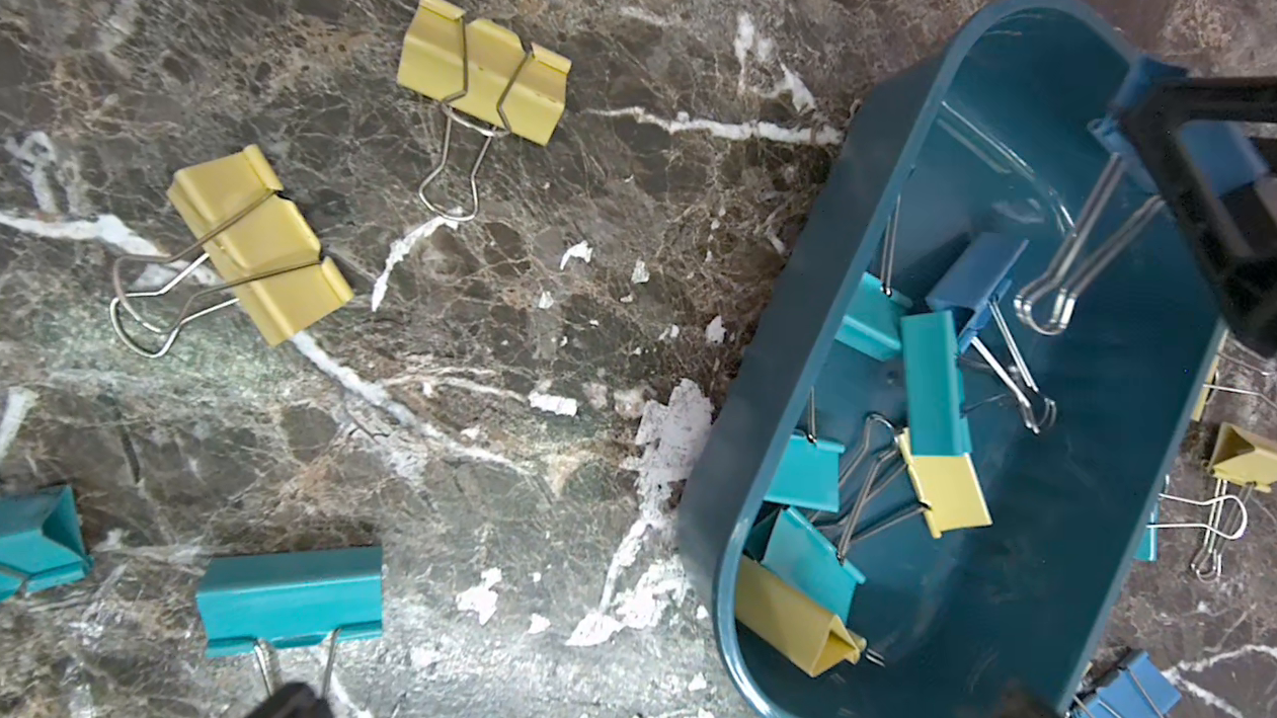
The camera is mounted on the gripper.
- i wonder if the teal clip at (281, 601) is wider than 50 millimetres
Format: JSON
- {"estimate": false}
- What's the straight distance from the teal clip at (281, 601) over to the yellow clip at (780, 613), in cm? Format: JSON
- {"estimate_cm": 16.1}
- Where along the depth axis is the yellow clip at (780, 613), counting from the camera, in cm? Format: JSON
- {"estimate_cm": 23.8}
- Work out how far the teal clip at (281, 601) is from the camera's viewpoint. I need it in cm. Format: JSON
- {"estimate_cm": 20.6}
